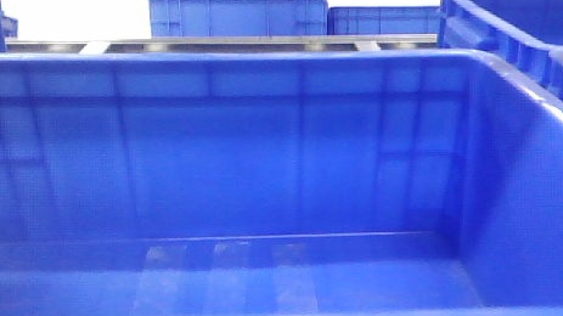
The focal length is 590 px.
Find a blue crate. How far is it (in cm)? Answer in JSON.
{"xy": [185, 11], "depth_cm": 106.4}
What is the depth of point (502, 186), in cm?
38.9
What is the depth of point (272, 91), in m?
0.428
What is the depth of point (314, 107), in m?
0.436
